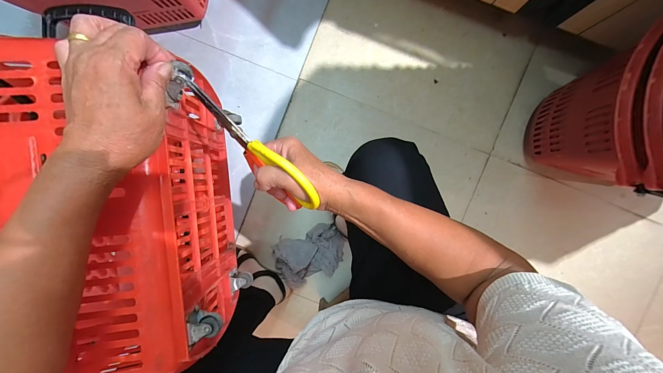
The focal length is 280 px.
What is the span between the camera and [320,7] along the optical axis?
0.805 meters

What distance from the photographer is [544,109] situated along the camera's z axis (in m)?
0.729

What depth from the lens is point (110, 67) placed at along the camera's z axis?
0.211 meters

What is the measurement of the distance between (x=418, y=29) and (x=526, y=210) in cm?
61.3

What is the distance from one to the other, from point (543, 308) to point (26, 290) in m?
0.391

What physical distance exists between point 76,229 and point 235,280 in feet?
0.803

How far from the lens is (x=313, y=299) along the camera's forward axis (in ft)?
2.717

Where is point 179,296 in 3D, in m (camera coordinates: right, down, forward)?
(-0.152, 0.111, 0.281)

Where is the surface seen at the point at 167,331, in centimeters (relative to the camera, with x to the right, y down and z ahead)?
(-16.2, 14.3, 27.7)

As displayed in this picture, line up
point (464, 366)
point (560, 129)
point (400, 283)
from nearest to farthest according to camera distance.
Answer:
point (464, 366)
point (400, 283)
point (560, 129)

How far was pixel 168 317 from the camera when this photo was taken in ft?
0.913

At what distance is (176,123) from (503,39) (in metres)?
0.904

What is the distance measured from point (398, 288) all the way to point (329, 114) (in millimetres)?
542

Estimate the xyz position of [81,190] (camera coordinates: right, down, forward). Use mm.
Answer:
(-190, 3, 213)

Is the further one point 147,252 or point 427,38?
point 427,38

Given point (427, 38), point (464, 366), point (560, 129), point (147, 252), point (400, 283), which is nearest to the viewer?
point (464, 366)

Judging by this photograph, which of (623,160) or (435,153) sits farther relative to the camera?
(435,153)

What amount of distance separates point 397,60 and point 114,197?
2.536 feet

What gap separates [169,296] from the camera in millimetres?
279

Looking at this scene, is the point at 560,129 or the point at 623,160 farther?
the point at 560,129

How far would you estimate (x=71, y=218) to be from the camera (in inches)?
8.29

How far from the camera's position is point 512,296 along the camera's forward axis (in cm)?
25.7

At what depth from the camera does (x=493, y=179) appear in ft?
2.679
